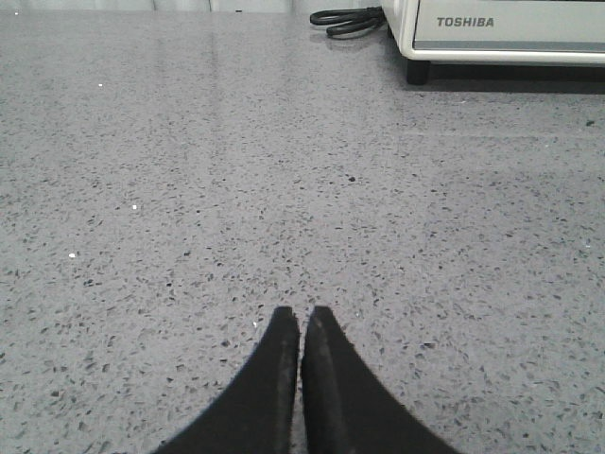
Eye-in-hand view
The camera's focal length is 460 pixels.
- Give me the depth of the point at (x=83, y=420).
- About 0.149 m
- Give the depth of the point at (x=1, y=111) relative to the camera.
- About 0.347 m
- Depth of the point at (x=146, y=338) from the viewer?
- About 0.175 m
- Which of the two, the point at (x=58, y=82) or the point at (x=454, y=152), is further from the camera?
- The point at (x=58, y=82)
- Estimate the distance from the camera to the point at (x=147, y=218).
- About 0.237 m
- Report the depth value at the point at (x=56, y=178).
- About 0.269 m
